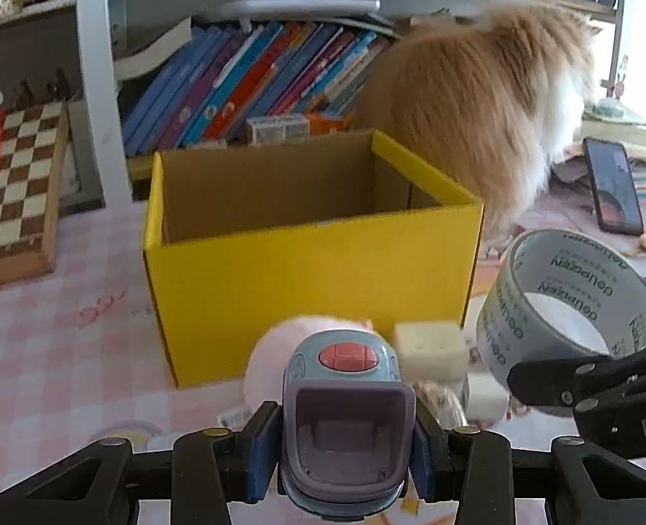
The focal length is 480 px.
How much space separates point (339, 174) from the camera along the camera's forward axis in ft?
1.660

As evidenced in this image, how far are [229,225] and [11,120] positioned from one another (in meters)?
0.387

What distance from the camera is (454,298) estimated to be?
14.26 inches

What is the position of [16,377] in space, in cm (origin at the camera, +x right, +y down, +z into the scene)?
(-26.0, 9.1, 33.5)

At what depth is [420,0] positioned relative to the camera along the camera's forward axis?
0.793m

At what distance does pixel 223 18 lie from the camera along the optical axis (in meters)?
0.614

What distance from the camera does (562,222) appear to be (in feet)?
1.911

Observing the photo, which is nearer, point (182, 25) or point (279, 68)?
point (182, 25)

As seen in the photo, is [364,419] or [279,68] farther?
[279,68]

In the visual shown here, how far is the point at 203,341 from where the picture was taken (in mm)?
314

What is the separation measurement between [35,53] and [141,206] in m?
0.432

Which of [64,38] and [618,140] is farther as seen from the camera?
[64,38]

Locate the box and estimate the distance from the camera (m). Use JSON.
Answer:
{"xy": [308, 295], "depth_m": 0.318}

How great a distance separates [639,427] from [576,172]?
65.5 cm

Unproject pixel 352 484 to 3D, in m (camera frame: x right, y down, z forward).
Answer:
(0.007, 0.056, 0.112)

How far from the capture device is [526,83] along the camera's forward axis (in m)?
0.510

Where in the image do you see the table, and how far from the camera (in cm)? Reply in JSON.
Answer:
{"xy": [25, 364], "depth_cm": 34.8}

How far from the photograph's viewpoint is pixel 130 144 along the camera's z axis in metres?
0.676

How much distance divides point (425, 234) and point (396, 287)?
0.145 feet

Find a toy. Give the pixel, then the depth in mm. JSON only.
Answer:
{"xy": [344, 416], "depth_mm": 121}
